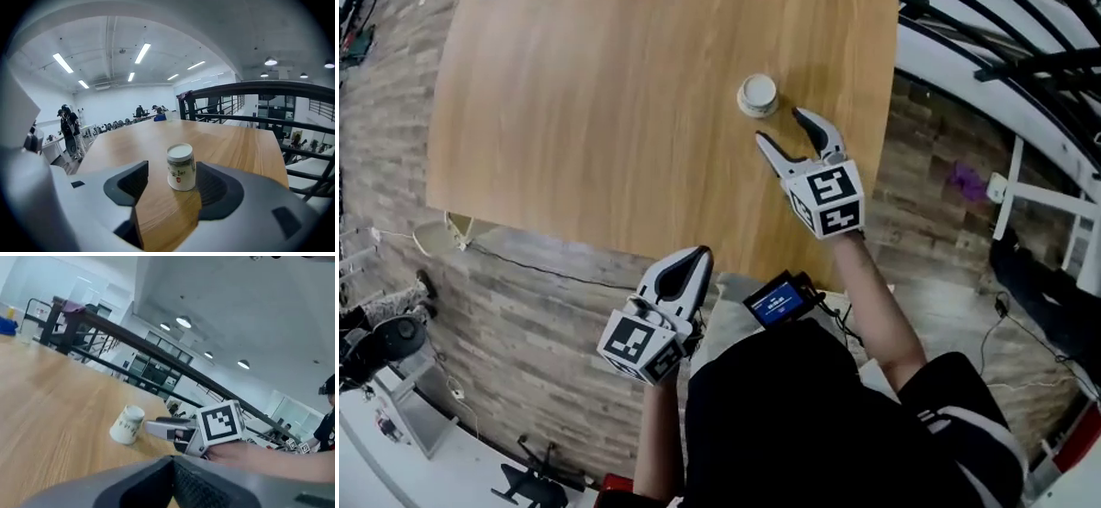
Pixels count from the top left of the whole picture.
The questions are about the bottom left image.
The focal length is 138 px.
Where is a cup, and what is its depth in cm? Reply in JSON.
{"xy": [127, 424], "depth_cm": 33.3}
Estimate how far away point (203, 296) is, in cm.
386.6
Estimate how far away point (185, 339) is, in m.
6.761
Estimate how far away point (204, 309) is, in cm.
455.2
